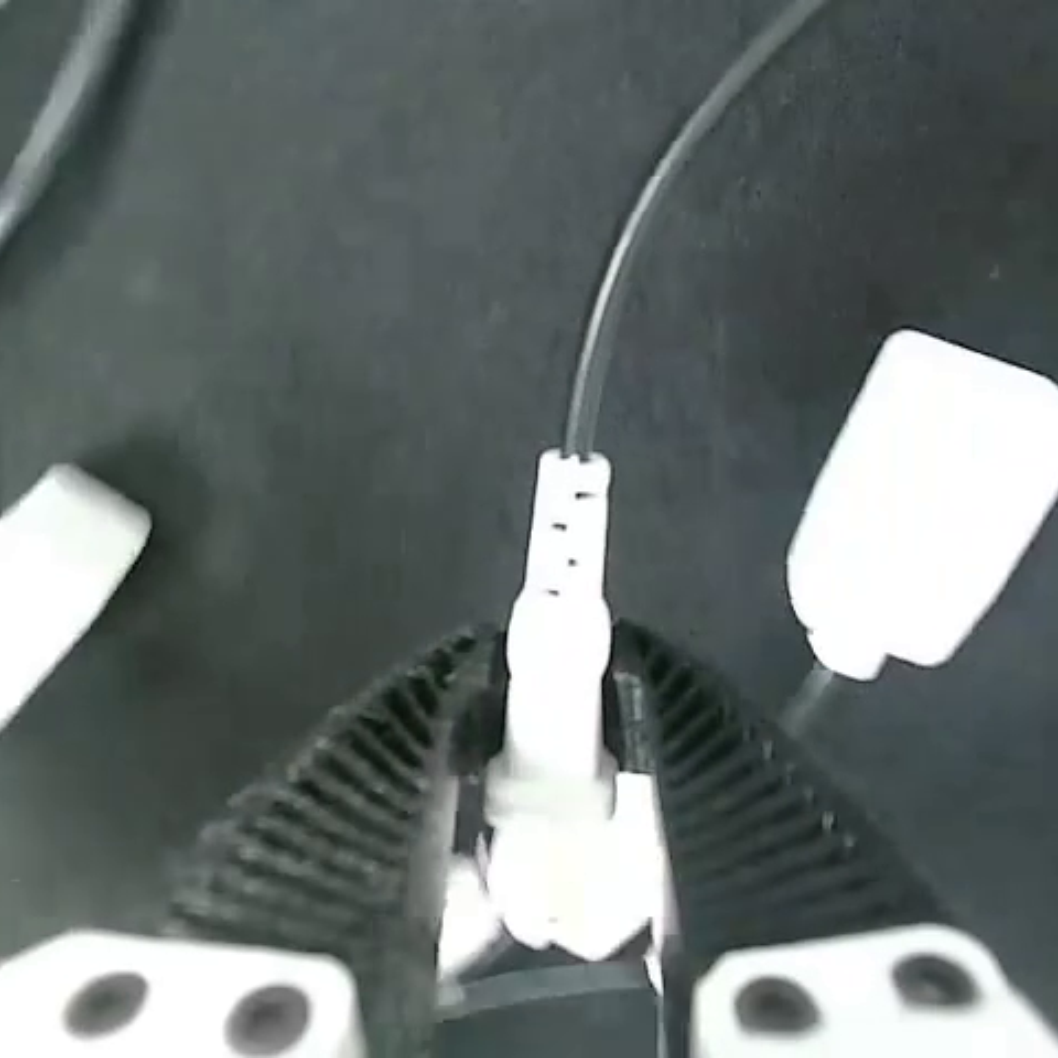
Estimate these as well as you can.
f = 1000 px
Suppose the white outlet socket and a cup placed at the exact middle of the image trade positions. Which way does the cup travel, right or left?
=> Right.
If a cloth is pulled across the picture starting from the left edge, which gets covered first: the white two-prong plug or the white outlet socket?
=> The white two-prong plug.
